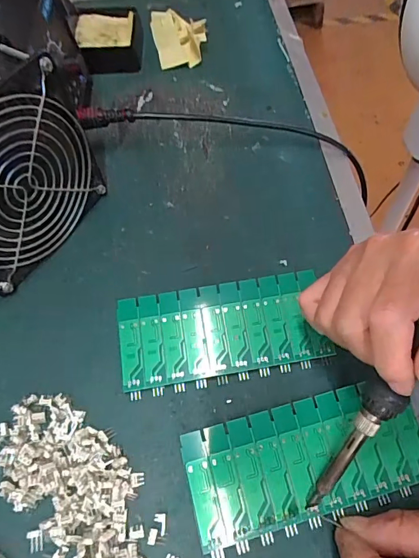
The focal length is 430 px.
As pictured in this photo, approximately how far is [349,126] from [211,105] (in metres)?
1.250

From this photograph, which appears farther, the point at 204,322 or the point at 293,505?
the point at 204,322

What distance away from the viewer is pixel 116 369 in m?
0.291

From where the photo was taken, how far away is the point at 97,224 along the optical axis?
349mm

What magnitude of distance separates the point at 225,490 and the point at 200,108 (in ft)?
1.095

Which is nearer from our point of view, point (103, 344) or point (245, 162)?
point (103, 344)

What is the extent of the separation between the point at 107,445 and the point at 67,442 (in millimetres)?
23

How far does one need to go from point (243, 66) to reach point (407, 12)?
289 millimetres

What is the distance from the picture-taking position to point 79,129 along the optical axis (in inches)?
12.27

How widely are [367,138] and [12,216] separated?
1.430m

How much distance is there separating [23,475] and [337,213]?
28.3 centimetres

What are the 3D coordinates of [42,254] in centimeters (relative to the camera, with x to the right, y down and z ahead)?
(-12.1, -1.7, 32.9)

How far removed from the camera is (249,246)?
333 millimetres

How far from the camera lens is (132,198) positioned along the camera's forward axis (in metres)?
0.361

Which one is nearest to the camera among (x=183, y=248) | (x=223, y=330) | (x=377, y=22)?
(x=223, y=330)

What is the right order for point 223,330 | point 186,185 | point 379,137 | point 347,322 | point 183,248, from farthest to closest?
1. point 379,137
2. point 186,185
3. point 183,248
4. point 223,330
5. point 347,322

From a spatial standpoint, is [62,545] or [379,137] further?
[379,137]

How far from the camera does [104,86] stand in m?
0.438

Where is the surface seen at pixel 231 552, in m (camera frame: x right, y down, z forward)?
(0.012, 0.148, 0.224)

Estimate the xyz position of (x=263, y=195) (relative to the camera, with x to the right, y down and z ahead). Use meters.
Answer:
(0.046, -0.069, 0.358)

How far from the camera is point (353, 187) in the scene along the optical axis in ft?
1.252

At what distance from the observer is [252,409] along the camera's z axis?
0.267 metres

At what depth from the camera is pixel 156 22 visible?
459 mm
